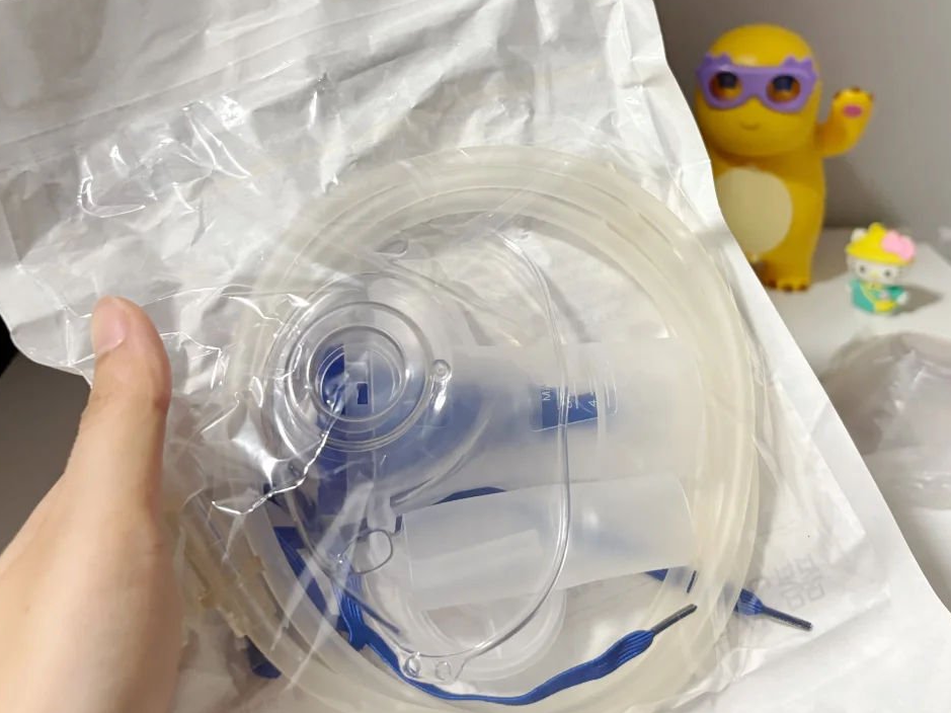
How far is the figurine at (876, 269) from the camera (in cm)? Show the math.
Edge pixels: (880, 223), (880, 315)
Physical size ≈ 5.0 cm
Size in the image = 315 - 223 = 92 px
Focal length ≈ 1090 px
Depth = focal length × physical size / size in the image = 1090 × 5.0 / 92 = 59.2 cm
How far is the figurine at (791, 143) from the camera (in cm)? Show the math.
Edge pixels: (780, 26), (780, 290)
Physical size ≈ 15.1 cm
Size in the image = 290 - 26 = 264 px
Depth = focal length × physical size / size in the image = 1090 × 15.1 / 264 = 62.3 cm
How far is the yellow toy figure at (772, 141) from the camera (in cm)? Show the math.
Edge pixels: (782, 27), (782, 290)
Physical size ≈ 15.0 cm
Size in the image = 290 - 27 = 263 px
Depth = focal length × physical size / size in the image = 1090 × 15.0 / 263 = 62.2 cm
